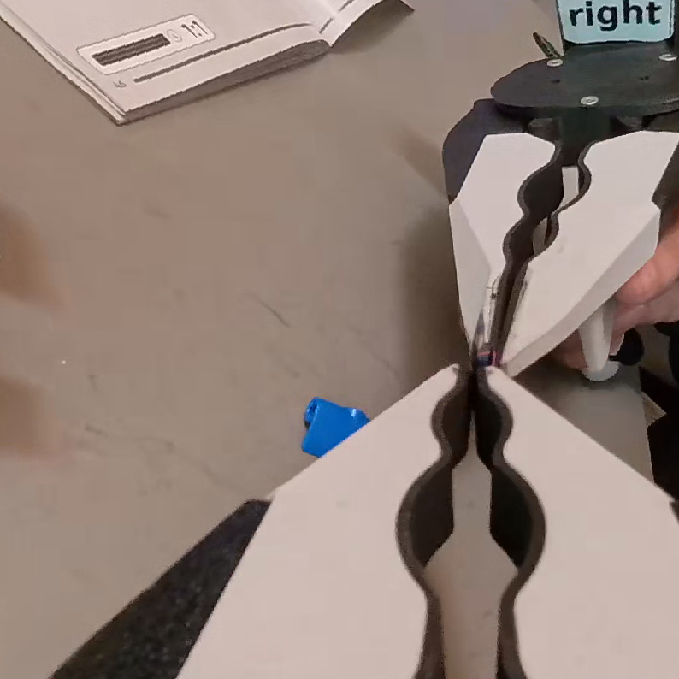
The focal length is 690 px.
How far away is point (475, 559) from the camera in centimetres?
19.4

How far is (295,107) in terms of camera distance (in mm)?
290

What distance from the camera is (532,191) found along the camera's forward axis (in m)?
0.21

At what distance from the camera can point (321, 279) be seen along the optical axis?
23.6 cm

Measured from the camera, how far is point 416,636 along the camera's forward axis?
0.07m

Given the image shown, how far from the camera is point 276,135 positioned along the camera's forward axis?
270 millimetres

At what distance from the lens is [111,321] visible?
0.598 feet
